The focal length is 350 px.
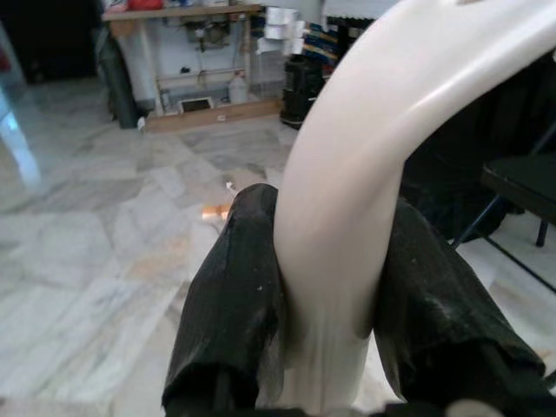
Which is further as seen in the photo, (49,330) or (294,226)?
(49,330)

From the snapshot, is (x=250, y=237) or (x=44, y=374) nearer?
(x=250, y=237)

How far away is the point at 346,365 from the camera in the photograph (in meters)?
0.08

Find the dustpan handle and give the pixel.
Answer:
(365, 166)

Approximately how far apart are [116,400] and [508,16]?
970 millimetres

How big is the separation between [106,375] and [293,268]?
0.97m

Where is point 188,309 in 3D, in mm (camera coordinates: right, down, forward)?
(-16, 19, 63)

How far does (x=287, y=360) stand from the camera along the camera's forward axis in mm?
73

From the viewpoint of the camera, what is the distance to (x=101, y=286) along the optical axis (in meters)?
1.09

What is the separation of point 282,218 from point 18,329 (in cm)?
119.7

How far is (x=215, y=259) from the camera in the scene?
6.4cm

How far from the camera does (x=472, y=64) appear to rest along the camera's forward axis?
2.44 inches

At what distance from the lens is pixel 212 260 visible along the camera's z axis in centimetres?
6.6

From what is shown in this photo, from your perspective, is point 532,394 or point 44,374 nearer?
point 532,394

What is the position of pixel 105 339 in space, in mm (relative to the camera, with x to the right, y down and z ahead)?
(-453, 361, 926)

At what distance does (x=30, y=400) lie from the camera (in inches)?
31.70

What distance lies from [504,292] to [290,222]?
46.22 inches

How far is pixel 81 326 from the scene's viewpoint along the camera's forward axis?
0.97 meters
